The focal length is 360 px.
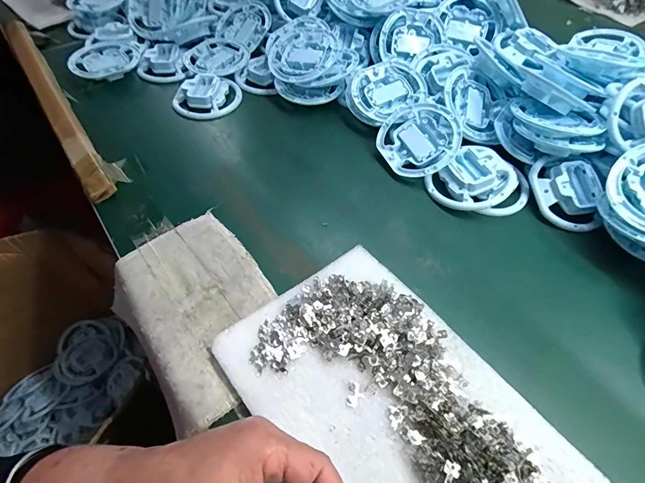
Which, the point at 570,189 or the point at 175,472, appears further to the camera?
the point at 570,189

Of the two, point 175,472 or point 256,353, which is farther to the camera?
point 256,353

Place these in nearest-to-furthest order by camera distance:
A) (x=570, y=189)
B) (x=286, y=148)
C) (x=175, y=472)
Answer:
(x=175, y=472)
(x=570, y=189)
(x=286, y=148)

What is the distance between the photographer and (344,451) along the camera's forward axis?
0.927 feet

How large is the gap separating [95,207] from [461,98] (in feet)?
1.640

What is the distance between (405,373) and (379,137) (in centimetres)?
31.4

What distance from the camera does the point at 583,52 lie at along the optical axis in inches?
20.59

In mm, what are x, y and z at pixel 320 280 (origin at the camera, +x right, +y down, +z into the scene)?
(-2, 40, 363)

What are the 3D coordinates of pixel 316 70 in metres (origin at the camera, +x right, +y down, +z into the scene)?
(-0.009, -0.255, 0.529)

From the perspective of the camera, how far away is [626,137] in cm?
40.6

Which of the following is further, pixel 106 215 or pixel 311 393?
pixel 106 215

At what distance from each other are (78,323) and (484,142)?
956 mm

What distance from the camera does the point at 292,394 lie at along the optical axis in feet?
0.994

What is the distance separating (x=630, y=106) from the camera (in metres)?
0.402

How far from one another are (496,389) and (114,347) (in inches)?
32.58

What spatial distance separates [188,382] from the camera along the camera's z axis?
1.020 feet

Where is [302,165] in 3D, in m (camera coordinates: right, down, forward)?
(-0.028, -0.108, 0.505)

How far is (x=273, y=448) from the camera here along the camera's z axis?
0.695 ft

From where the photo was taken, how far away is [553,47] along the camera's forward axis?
1.704 ft

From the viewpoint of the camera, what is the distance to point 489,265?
15.51 inches

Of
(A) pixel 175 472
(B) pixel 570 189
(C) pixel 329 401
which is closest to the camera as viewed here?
(A) pixel 175 472

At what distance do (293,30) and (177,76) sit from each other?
8.38 inches

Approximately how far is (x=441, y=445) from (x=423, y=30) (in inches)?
22.56
